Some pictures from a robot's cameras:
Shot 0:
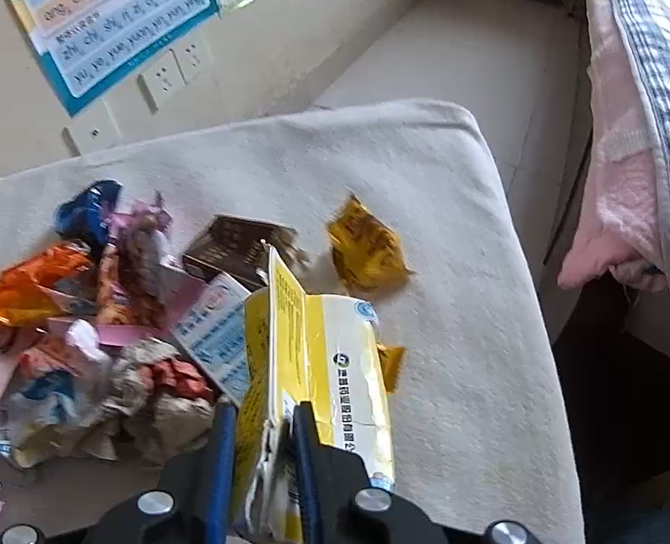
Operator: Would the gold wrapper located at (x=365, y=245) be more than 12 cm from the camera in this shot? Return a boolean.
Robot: True
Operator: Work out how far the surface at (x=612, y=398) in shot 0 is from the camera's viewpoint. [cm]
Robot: 37.8 cm.
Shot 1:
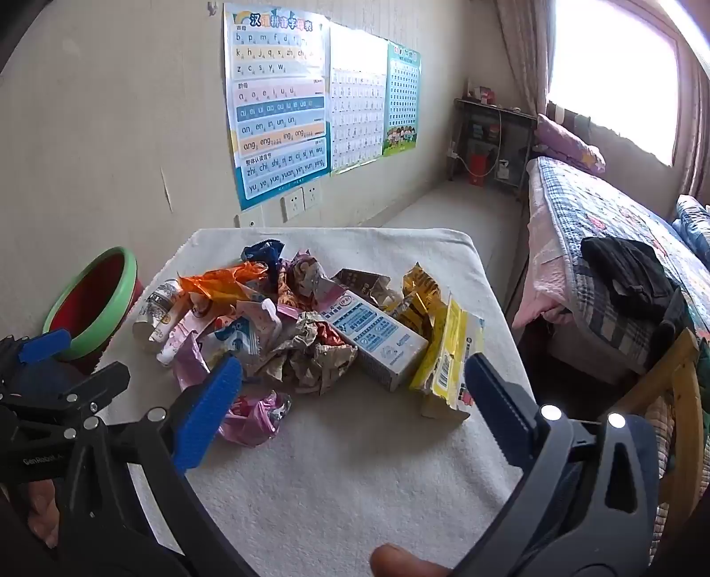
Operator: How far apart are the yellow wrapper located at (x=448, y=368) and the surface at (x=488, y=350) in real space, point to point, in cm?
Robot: 9.6 cm.
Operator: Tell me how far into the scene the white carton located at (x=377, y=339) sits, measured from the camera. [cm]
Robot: 25.3 cm.
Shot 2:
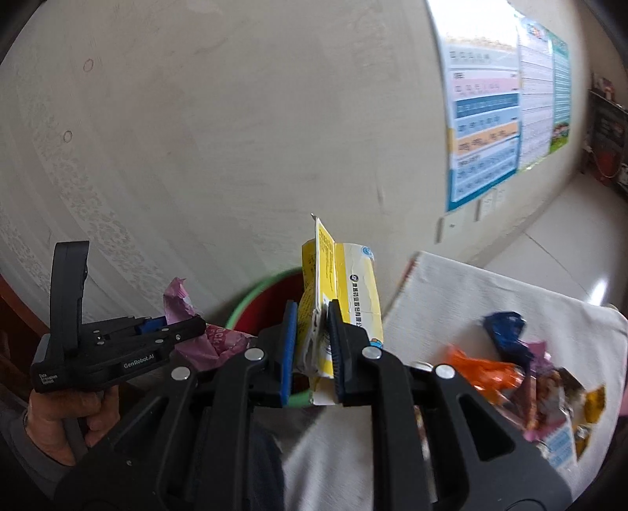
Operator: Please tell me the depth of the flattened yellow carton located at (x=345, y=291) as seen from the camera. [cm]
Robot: 14.6 cm.
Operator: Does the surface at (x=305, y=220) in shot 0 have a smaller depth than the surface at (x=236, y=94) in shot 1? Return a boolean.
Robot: True
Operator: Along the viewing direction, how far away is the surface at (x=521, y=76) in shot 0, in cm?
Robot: 128.8 cm.
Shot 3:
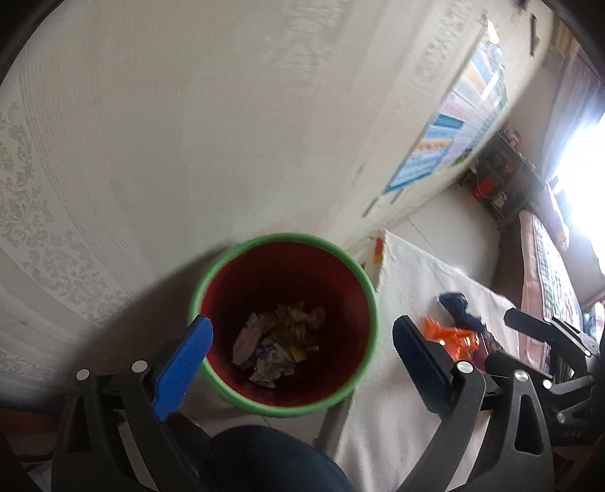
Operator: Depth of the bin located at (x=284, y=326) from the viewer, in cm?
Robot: 45.9 cm.
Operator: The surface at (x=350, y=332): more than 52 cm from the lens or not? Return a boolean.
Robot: False
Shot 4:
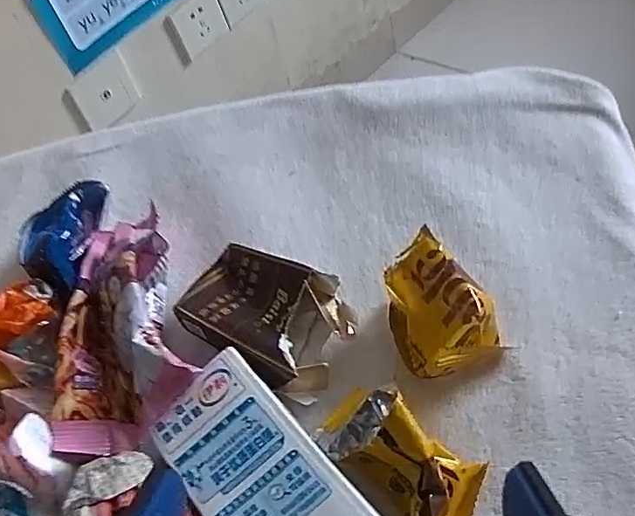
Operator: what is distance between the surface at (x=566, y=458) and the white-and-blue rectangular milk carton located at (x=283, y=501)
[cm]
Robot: 12.0 cm.
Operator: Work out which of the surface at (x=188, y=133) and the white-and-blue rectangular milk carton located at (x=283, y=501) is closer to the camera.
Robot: The white-and-blue rectangular milk carton located at (x=283, y=501).
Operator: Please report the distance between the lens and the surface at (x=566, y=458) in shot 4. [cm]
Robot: 19.8 cm.
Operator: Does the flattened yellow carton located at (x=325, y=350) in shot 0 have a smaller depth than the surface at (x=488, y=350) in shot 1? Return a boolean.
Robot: True
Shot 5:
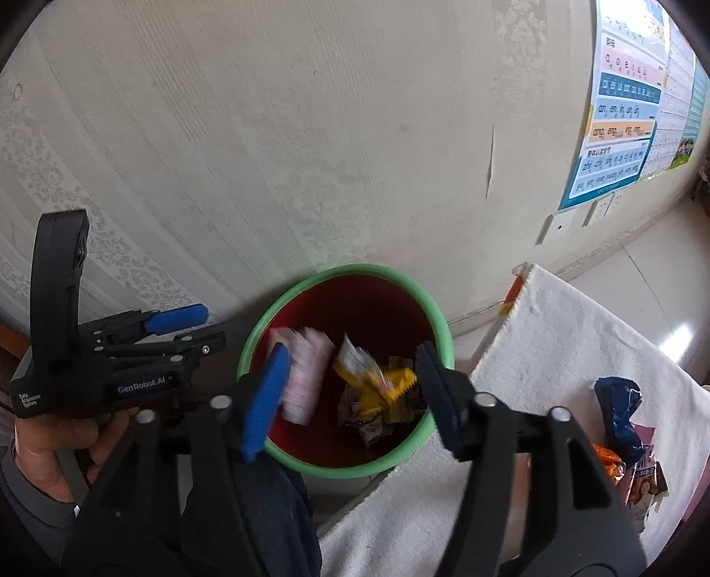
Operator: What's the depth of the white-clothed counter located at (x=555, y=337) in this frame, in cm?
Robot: 24.8 cm.
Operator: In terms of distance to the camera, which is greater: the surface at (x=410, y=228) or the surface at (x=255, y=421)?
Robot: The surface at (x=410, y=228).
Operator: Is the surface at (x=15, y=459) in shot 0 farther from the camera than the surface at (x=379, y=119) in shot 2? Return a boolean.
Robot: False
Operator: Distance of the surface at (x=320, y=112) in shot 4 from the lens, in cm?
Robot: 35.0 cm.
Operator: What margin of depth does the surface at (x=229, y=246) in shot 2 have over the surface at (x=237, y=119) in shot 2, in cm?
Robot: 11.5 cm.
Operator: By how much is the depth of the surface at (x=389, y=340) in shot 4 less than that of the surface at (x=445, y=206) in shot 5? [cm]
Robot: 8.5 cm.
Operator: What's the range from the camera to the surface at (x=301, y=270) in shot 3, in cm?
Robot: 37.9 cm.
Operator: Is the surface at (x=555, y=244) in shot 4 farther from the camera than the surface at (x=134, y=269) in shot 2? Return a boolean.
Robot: False
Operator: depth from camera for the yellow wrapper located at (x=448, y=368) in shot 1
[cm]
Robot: 22.2 cm.
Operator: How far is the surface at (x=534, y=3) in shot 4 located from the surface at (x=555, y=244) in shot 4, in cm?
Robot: 120.3 cm.
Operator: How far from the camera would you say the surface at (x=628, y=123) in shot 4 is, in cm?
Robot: 90.0 cm.
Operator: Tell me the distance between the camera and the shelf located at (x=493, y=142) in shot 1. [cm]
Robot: 192.6 cm.
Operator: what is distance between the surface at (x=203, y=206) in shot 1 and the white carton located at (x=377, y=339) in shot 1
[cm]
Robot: 57.1 cm.
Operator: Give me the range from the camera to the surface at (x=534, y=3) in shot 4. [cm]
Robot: 118.1 cm.
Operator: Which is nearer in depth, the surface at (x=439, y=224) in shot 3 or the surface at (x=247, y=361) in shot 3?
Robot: The surface at (x=247, y=361) in shot 3.
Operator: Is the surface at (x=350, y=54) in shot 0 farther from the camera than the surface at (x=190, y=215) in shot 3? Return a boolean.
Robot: True
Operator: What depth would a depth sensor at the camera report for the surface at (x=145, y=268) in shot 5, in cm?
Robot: 27.9 cm.
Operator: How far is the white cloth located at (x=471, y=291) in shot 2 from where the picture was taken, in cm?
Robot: 33.3 cm.
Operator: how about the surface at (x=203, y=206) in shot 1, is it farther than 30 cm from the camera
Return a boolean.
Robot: True
